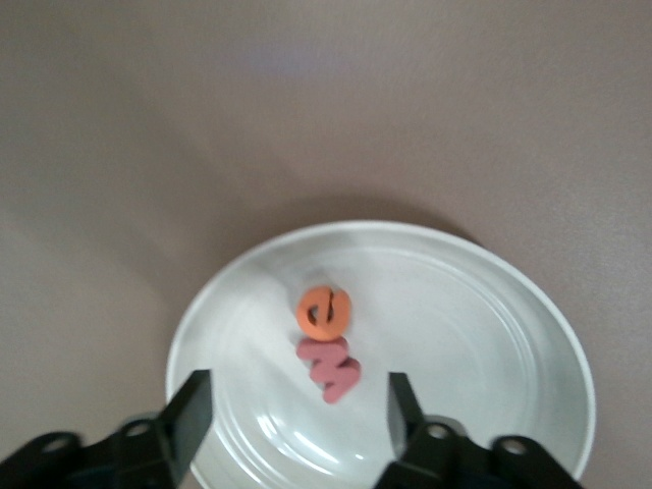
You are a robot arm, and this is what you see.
The camera is separated from the spot at pixel [413, 93] by 16.4 cm.
The beige plate at [489, 337] is at a depth of 18.4 cm.
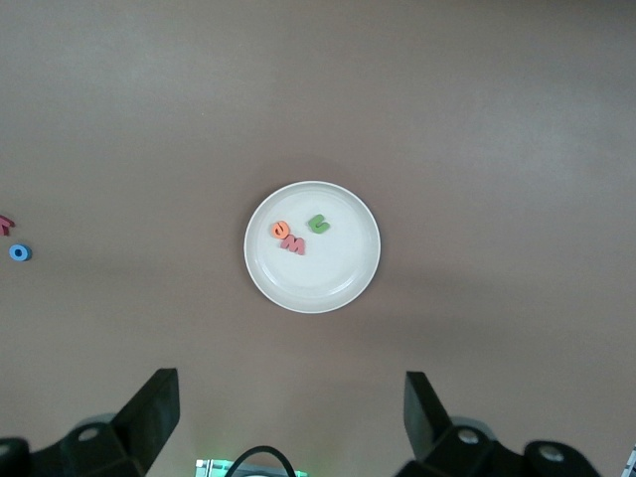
The camera is separated from the spot at pixel [471, 228] by 58.8 cm.
The beige plate at [328, 278] is at a depth of 59.1 cm.
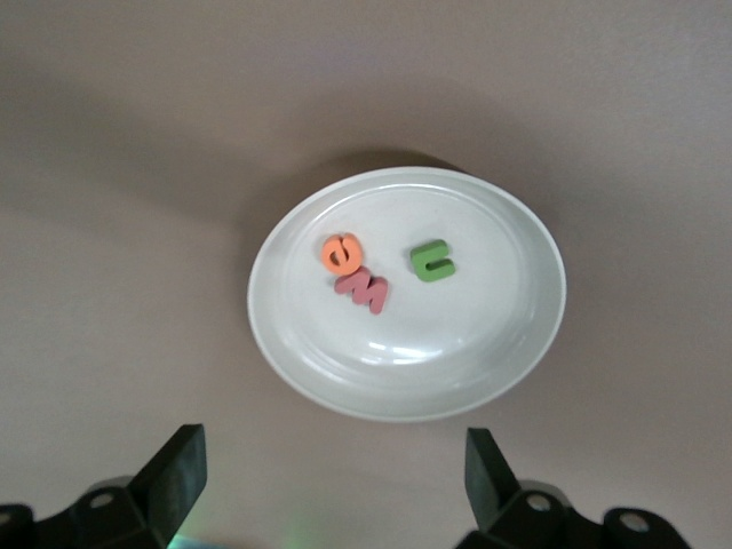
The camera is separated from the beige plate at [458, 343] by 31.8 cm.
The spot at pixel [365, 53] is at a depth of 22.2 cm.
